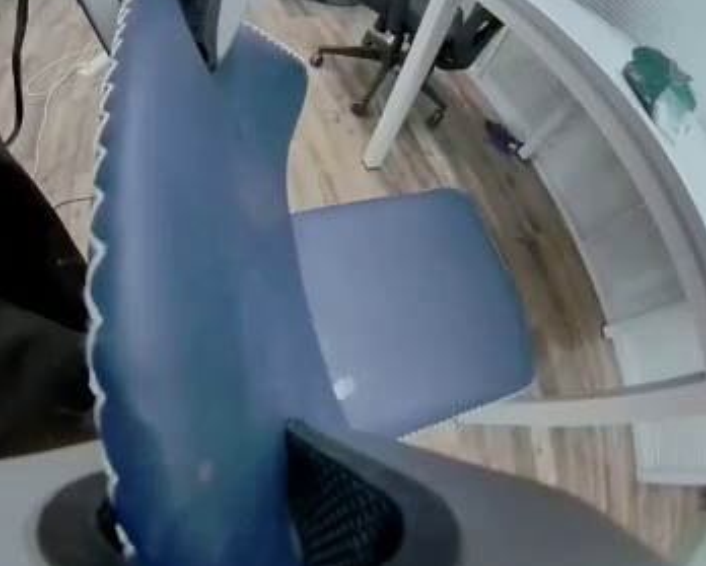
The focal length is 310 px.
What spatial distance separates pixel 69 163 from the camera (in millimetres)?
758

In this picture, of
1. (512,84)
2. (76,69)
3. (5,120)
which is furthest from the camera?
(512,84)

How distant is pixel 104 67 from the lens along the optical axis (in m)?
0.92

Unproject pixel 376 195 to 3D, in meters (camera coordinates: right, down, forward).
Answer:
(0.092, -0.314, 1.109)

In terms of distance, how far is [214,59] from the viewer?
13.0 cm

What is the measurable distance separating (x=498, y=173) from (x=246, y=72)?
58.25 inches

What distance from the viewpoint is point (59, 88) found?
32.16 inches

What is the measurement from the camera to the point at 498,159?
1424 mm

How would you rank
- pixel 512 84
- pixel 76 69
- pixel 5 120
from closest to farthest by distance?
pixel 5 120 < pixel 76 69 < pixel 512 84

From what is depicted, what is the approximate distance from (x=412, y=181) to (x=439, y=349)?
2.788 ft

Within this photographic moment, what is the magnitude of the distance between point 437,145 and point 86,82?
1641 millimetres

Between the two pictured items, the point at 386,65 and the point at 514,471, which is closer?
the point at 514,471

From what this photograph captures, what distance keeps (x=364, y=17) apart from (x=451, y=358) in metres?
2.08

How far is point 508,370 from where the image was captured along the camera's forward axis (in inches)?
21.36

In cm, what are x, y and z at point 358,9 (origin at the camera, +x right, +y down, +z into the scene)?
(15.1, -176.8, 162.5)

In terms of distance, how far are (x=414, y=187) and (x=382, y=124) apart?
0.958 ft

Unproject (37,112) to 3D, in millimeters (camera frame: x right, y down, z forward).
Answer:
(-1320, -773, 750)

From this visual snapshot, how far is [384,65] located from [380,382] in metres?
1.32

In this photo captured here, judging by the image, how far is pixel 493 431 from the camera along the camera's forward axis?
96.5cm

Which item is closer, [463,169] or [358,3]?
[463,169]

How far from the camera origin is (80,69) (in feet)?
2.87

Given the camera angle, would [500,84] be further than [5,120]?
Yes

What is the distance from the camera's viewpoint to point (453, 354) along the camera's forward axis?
20.26 inches
